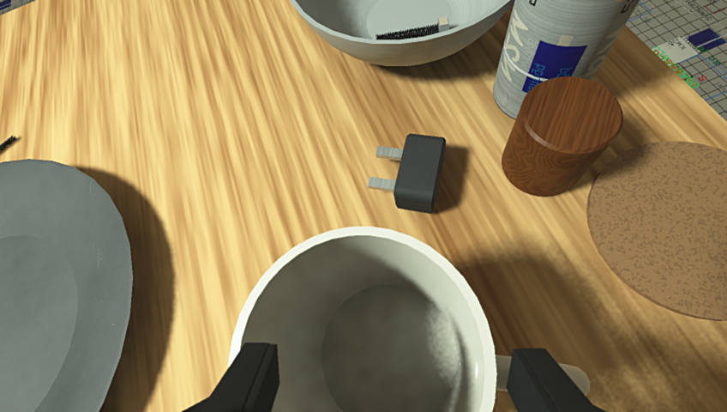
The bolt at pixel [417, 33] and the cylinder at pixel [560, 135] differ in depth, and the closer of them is the cylinder.
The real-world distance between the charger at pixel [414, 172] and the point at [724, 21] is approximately 127.4 centimeters.
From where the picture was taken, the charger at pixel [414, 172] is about 20.1 centimeters away.
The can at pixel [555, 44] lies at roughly 16.8 centimeters from the camera.
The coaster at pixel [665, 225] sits 18.9 centimeters from the camera.
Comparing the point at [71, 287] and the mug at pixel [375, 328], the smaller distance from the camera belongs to the mug at pixel [375, 328].
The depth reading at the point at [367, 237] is 11.8 centimeters.
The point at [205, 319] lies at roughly 21.5 centimeters from the camera.
